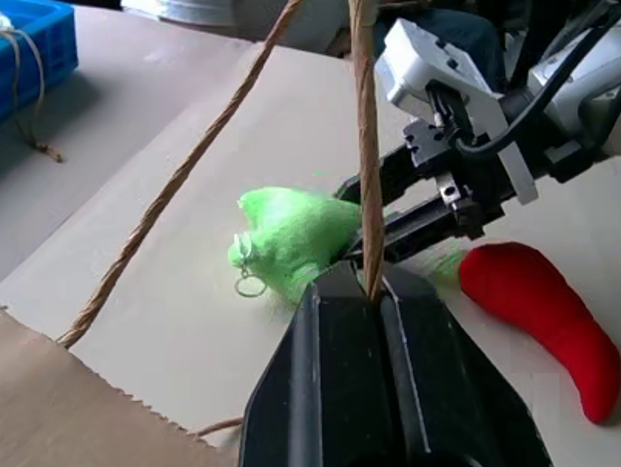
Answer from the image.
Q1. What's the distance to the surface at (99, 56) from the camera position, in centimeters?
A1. 58.1 cm

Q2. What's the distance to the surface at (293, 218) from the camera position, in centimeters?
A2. 30.7 cm

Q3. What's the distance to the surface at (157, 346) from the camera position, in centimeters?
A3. 28.7 cm

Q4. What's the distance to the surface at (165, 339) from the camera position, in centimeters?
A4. 29.2 cm

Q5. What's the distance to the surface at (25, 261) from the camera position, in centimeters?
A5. 32.8 cm

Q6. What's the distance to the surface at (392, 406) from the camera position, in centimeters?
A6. 6.4 cm

